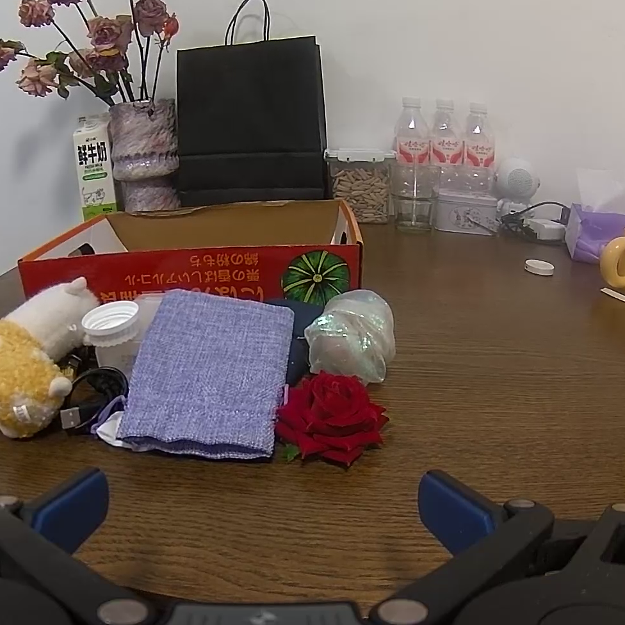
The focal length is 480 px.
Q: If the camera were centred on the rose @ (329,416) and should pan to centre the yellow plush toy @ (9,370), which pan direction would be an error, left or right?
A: Right
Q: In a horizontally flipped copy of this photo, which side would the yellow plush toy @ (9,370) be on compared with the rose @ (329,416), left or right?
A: Right
